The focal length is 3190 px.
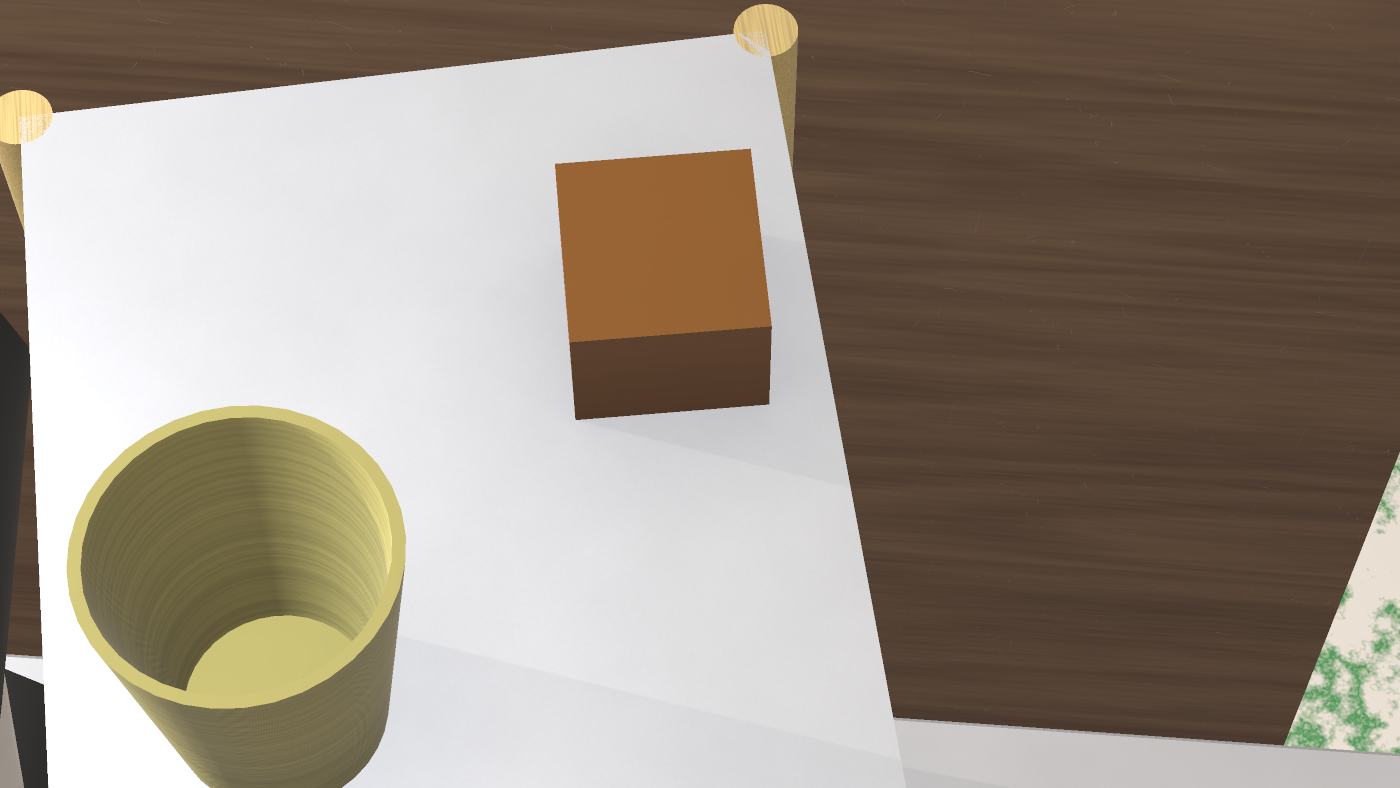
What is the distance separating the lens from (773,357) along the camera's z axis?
80.1 cm

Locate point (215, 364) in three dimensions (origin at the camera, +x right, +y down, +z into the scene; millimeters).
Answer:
(-122, -7, 801)

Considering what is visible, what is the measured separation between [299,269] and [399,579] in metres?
0.16

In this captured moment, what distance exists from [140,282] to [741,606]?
17.8 centimetres

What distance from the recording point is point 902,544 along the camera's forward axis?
171.0 cm

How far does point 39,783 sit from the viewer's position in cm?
111.5

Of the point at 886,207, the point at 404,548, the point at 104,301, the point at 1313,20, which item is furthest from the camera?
the point at 886,207

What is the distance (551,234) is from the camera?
0.82m

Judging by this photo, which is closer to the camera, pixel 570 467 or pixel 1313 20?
pixel 570 467

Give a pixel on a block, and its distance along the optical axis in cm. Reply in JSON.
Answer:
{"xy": [664, 284], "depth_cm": 76.7}

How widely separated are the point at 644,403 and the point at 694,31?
55.2 cm

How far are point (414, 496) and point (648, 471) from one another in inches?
2.28

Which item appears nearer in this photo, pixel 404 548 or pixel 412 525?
pixel 404 548

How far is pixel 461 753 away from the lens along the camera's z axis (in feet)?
2.46

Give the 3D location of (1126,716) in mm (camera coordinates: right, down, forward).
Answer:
(252, 190, 1881)

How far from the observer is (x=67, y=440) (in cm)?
79.0

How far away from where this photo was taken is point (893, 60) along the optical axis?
1326 mm

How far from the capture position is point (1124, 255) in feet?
4.73
